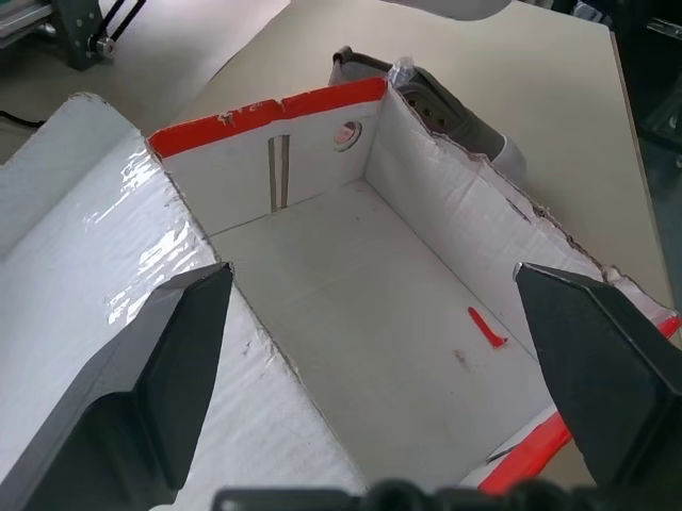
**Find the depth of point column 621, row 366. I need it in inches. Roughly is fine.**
3

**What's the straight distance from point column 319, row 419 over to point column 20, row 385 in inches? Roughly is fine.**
5

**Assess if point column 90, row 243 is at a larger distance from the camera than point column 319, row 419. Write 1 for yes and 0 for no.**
1

